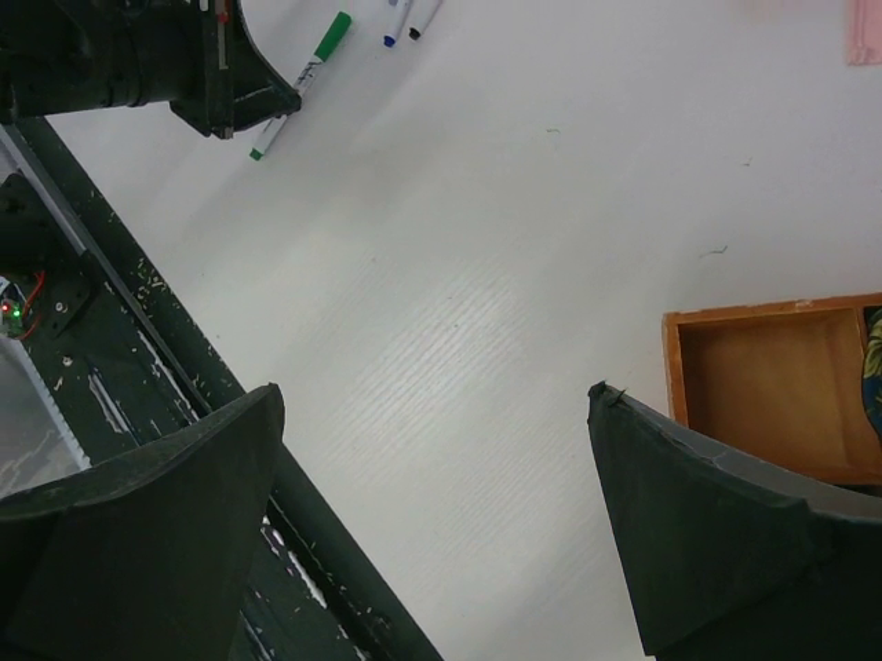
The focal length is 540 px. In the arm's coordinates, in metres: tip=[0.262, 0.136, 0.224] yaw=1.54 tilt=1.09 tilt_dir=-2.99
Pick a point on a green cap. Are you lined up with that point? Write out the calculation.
Green cap: pixel (341, 24)
Where the gripper would land if lowered straight down: (549, 410)
Offset right in the image ≈ -0.158 m
Offset up in the image ≈ 0.320 m
Image right, in the arm's axes = (cos(yaw), sin(yaw)) = (cos(1.54), sin(1.54)) = (0.031, 1.000)
Image up, in the arm's axes = (-sin(yaw), cos(yaw)) = (-1.000, 0.031)
Move = offset right * image right + offset up * image up = -0.158 * (0.031, 1.000) + 0.320 * (-1.000, 0.031) = (-0.325, -0.148) m
New position = tip + move = (0.262, 0.136) + (-0.325, -0.148) = (-0.063, -0.012) m
Distance to move = sqrt((-0.325)^2 + (-0.148)^2) = 0.357 m
Lined up (within 0.02 m)? 0.357 >= 0.02, so no
